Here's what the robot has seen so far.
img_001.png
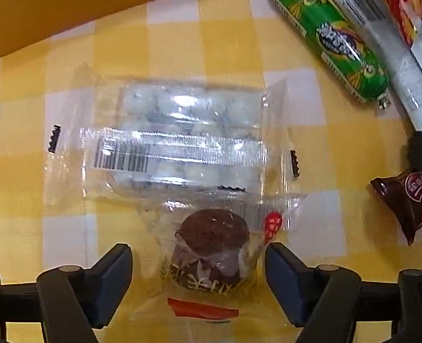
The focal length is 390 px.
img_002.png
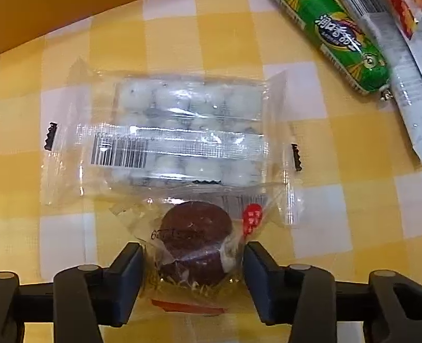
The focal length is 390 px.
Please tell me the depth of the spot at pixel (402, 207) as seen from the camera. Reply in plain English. Seen from the camera, the spot at pixel (402, 207) lies at a depth of 172 millimetres.
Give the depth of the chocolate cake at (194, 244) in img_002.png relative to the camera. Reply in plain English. The distance from the camera to the chocolate cake at (194, 244) in img_002.png is 141 millimetres.
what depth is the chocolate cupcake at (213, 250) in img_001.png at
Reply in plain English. The distance between the camera and the chocolate cupcake at (213, 250) in img_001.png comes out to 148 millimetres.
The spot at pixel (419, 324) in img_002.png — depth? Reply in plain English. From the look of it, the spot at pixel (419, 324) in img_002.png is 68 millimetres from the camera.
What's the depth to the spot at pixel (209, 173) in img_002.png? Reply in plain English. Seen from the camera, the spot at pixel (209, 173) in img_002.png lies at a depth of 161 millimetres.
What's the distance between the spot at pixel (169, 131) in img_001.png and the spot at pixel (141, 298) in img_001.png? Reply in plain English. As the crow flies, the spot at pixel (169, 131) in img_001.png to the spot at pixel (141, 298) in img_001.png is 76 millimetres.
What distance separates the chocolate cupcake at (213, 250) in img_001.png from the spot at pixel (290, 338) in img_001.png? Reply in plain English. Going straight from the chocolate cupcake at (213, 250) in img_001.png to the spot at pixel (290, 338) in img_001.png covers 61 millimetres.
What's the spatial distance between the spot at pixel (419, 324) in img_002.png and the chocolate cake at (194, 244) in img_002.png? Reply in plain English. In the real scene, the spot at pixel (419, 324) in img_002.png and the chocolate cake at (194, 244) in img_002.png are separated by 88 millimetres, point to point.
